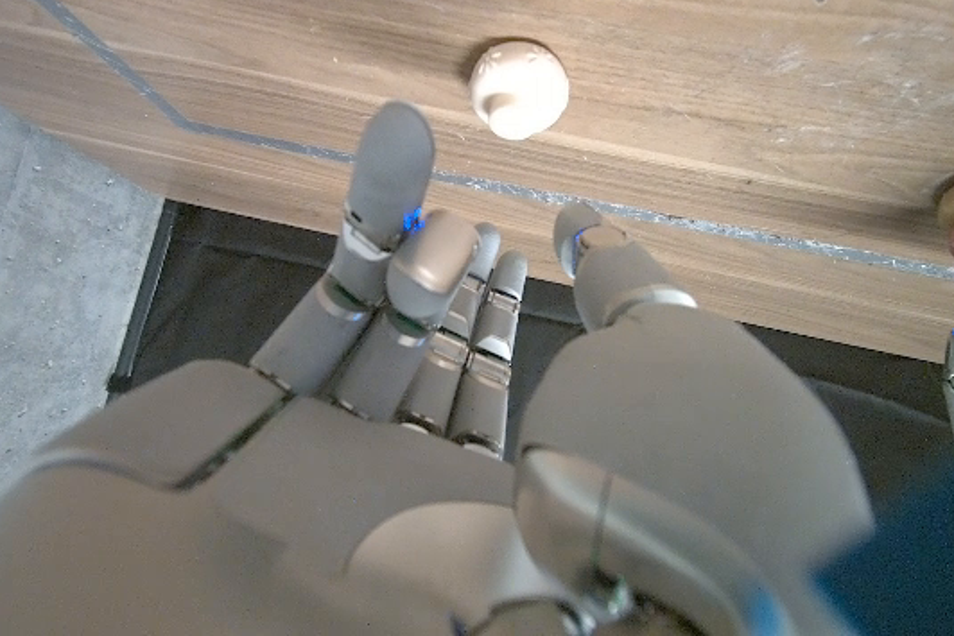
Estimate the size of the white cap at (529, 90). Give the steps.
True span ≈ 4.7 cm
Opposite edges: (470, 90), (567, 90)
Span in the image = 567 - 470 = 97 px
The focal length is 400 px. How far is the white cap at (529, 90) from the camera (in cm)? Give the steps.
Depth = focal length · true span / span in the image = 400 · 4.7 / 97 = 19.4 cm
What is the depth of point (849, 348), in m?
0.561
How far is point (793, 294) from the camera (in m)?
0.424
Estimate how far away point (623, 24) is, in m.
0.168
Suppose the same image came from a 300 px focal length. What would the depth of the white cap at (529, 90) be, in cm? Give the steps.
Depth = focal length · true span / span in the image = 300 · 4.7 / 97 = 14.5 cm
